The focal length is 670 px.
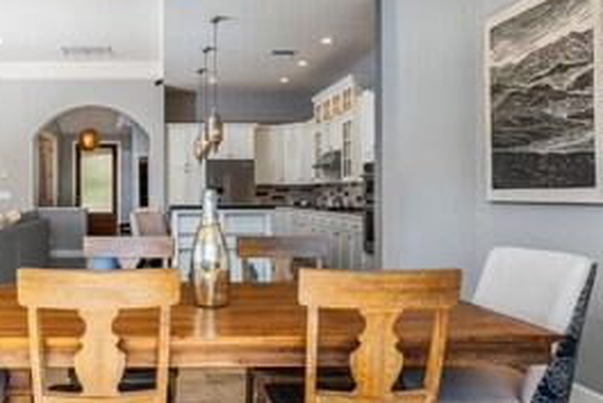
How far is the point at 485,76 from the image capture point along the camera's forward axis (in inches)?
160

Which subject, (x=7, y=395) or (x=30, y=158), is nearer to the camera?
(x=7, y=395)

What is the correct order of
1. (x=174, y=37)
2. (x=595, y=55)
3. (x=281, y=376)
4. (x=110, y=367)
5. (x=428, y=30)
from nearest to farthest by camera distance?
(x=110, y=367) → (x=281, y=376) → (x=595, y=55) → (x=428, y=30) → (x=174, y=37)

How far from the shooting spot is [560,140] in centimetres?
343

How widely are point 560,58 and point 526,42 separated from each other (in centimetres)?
32

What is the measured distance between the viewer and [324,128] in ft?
31.7

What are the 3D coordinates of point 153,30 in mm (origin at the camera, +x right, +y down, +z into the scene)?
(-1703, -1943, 7406)

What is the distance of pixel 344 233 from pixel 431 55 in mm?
2930

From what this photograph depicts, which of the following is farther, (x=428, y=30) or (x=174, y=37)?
(x=174, y=37)

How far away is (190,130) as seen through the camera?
1020 centimetres

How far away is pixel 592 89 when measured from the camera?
3.19 meters

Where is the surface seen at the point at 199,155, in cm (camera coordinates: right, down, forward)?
(-127, -55, 798)

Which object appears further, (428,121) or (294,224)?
(294,224)

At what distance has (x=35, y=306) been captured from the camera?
146 cm

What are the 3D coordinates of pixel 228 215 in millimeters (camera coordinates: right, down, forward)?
(-785, 141, 6863)

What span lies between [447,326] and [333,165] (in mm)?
7142

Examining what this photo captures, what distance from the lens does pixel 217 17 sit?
6.35 metres

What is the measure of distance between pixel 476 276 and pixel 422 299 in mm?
2640

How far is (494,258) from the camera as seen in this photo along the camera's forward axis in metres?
2.67

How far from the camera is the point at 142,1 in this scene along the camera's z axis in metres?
6.31

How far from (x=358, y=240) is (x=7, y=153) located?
17.7ft

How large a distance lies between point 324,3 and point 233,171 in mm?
4796

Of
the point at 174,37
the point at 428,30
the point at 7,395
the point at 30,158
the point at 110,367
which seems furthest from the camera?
the point at 30,158
